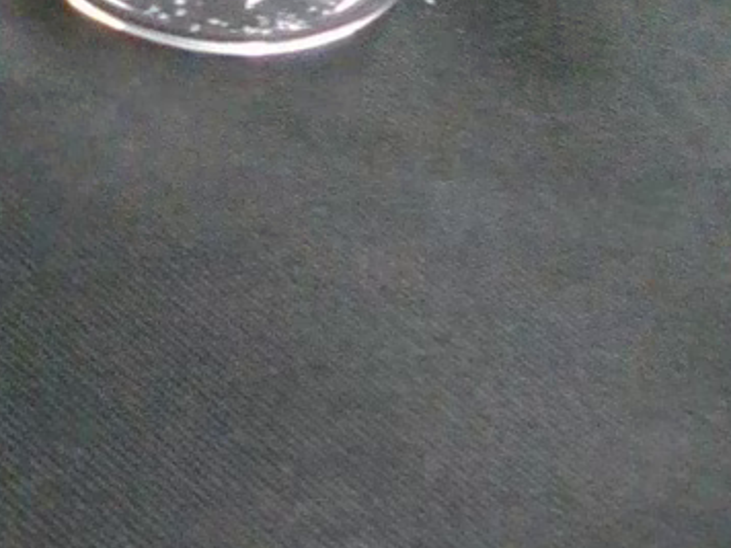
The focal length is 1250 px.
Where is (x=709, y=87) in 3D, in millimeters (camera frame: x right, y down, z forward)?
(40, -22, 148)

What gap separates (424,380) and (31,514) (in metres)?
0.036

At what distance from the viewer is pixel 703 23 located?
155mm

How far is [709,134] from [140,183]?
6.4cm

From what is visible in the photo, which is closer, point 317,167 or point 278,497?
point 278,497

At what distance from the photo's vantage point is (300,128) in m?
0.129

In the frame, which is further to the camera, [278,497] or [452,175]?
[452,175]

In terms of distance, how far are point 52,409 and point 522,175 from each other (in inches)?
2.19

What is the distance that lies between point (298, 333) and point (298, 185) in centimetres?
1.8

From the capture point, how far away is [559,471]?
0.109 meters

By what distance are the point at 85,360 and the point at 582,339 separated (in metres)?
0.046

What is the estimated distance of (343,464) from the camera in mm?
105

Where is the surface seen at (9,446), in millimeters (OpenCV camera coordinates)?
(-28, 14, 99)

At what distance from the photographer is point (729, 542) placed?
0.108 m

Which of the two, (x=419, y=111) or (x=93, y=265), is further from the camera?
(x=419, y=111)

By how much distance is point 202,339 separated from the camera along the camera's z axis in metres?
0.110

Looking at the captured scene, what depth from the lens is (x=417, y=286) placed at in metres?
0.119

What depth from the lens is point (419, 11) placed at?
0.476 feet

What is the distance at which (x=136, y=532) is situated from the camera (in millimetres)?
97

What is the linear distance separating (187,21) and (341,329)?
0.038m

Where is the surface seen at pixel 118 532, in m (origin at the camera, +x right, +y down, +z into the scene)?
(-0.019, 0.020, 0.096)
